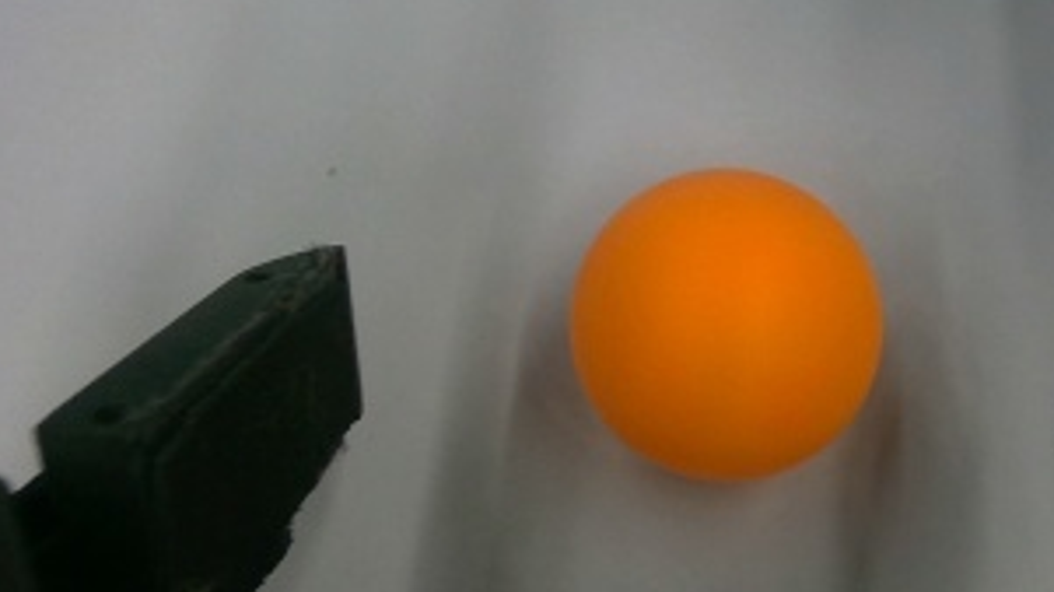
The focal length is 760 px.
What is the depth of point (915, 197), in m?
0.13
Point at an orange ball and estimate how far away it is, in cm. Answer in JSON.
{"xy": [723, 292], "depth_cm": 8.1}
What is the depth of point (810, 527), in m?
0.11
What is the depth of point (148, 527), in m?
0.06
